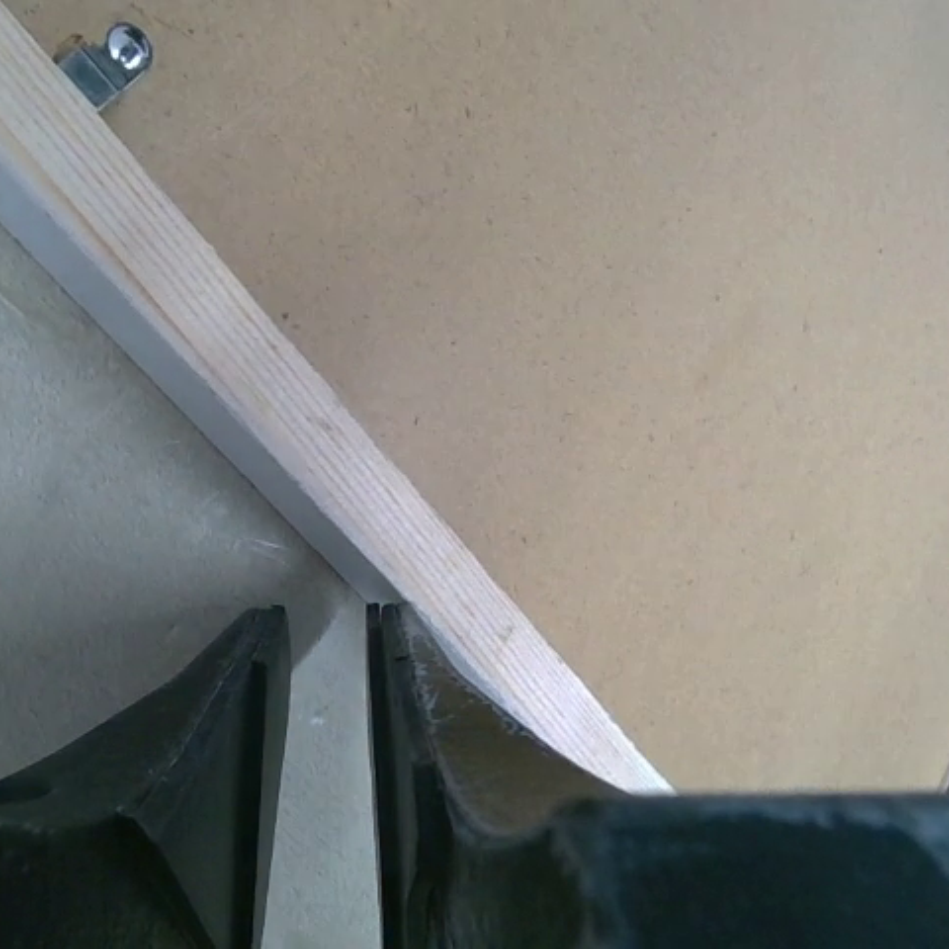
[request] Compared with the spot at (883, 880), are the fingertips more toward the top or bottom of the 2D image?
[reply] Top
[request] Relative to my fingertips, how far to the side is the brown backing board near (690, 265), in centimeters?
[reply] Right: 8.3 cm
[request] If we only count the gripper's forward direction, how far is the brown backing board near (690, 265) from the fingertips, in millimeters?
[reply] 93 mm
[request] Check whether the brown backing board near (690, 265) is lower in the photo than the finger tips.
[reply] No
